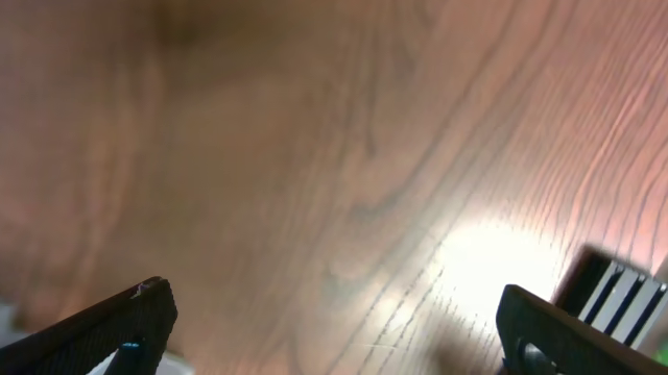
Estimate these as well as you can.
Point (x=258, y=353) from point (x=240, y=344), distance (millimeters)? Looks like 18 millimeters.
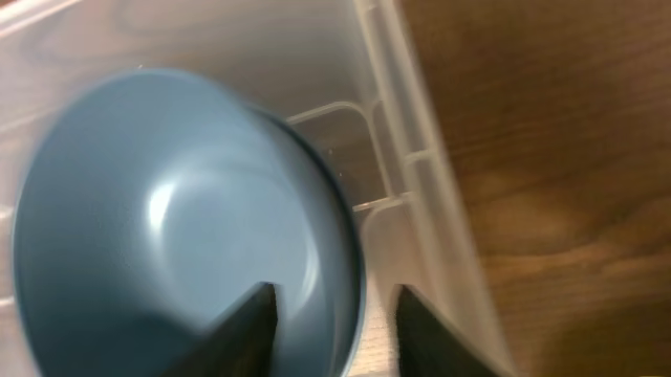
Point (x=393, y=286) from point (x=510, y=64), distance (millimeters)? Looks like 148 millimeters.
